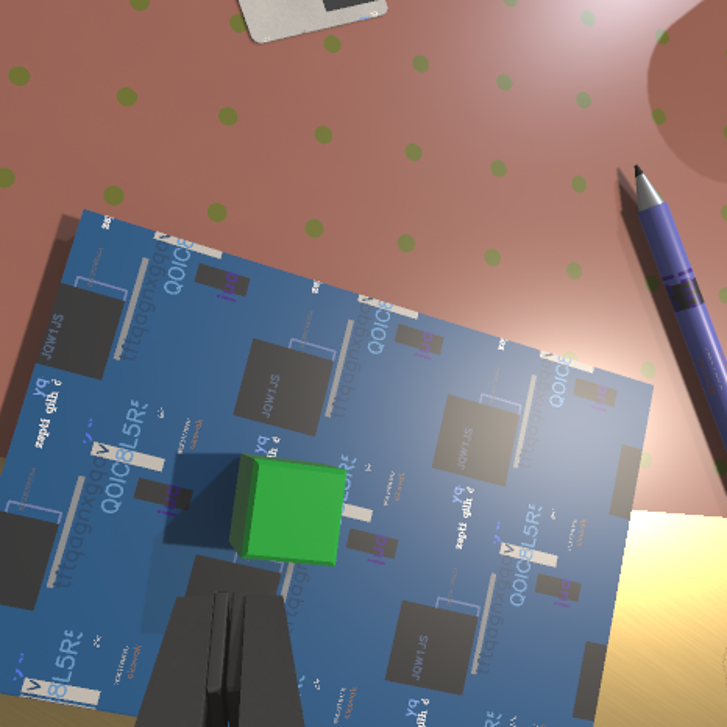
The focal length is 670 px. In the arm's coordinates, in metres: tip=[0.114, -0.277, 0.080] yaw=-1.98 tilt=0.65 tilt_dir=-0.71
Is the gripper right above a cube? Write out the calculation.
Cube: at (287, 510)
Spot straight below the gripper: (192, 533)
Gap right in the image ≈ 0.024 m
Gap up in the image ≈ 0.009 m
Image right, in the arm's axes = (cos(yaw), sin(yaw)) = (cos(-1.98), sin(-1.98)) = (-0.398, -0.917)
Image up, in the arm's axes = (-sin(yaw), cos(yaw)) = (0.917, -0.398)
Move = gap right × image right + gap up × image up = 0.024 × (-0.398, -0.917) + 0.009 × (0.917, -0.398) = (-0.001, -0.026) m
New position = tip + move = (0.114, -0.277) + (-0.001, -0.026) = (0.113, -0.303) m
Length of the move = √((-0.001)² + (-0.026)²) = 0.026 m
Lined up (within 0.02 m)? 0.026 ≥ 0.02, so no
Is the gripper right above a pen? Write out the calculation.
Pen: at (702, 342)
Spot straight below the gripper: (192, 533)
Gap right in the image ≈ 0.193 m
Gap up in the image ≈ 0.060 m
Image right, in the arm's axes = (cos(yaw), sin(yaw)) = (cos(-1.98), sin(-1.98)) = (-0.398, -0.917)
Image up, in the arm's axes = (-sin(yaw), cos(yaw)) = (0.917, -0.398)
Move = gap right × image right + gap up × image up = 0.193 × (-0.398, -0.917) + 0.060 × (0.917, -0.398) = (-0.022, -0.201) m
New position = tip + move = (0.114, -0.277) + (-0.022, -0.201) = (0.092, -0.478) m
Length of the move = √((-0.022)² + (-0.201)²) = 0.202 m
Lined up (within 0.02 m)? 0.202 ≥ 0.02, so no
